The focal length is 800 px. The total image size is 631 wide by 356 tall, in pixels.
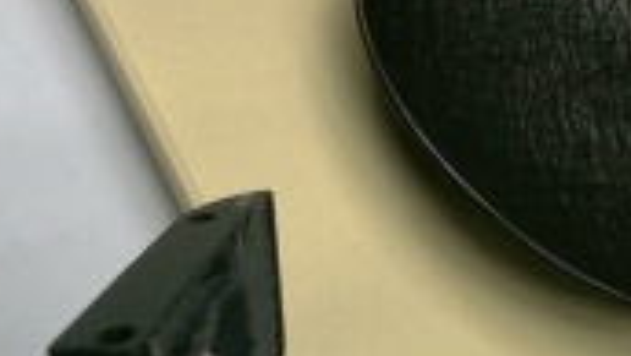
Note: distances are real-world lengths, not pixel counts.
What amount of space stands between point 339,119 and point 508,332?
0.087 m

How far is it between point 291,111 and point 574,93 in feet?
0.379

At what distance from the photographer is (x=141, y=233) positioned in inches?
8.48

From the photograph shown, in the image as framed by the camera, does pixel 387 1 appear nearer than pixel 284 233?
No

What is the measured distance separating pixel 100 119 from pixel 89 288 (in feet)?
0.166

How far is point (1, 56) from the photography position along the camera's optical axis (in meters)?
0.234

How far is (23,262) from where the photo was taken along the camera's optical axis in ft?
0.665

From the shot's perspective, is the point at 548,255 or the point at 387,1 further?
the point at 387,1

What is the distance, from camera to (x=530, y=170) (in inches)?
10.29

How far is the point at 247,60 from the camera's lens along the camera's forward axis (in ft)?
0.870

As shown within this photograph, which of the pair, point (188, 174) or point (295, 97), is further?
point (295, 97)

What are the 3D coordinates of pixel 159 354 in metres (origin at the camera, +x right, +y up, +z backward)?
(-0.013, -0.015, -0.072)

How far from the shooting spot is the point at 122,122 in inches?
9.18

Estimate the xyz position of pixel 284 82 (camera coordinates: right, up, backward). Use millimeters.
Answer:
(-9, 31, -266)

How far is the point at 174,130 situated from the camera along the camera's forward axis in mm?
238

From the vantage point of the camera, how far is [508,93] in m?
0.285

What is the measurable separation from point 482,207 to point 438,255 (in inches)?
1.19

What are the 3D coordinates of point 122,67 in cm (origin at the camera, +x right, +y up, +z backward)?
(-5.0, 3.0, -23.2)

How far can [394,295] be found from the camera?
0.230 meters

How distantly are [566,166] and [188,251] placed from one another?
0.210 m

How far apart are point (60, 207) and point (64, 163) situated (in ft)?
0.043
